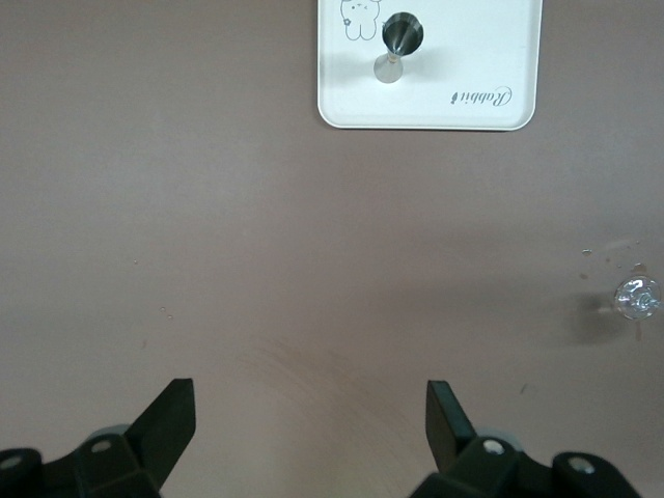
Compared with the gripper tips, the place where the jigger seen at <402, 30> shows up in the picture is higher.
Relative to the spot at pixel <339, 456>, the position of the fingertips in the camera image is higher.
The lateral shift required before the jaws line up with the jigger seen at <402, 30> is 8.4 cm right.
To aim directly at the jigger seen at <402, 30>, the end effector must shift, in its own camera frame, up.
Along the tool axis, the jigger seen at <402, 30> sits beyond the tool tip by 30.7 cm.
